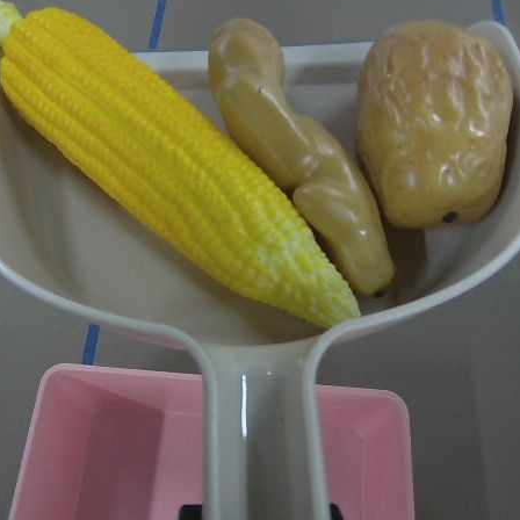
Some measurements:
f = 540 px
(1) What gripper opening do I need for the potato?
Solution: 4.6 cm.
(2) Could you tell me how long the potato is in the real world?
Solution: 6.8 cm.
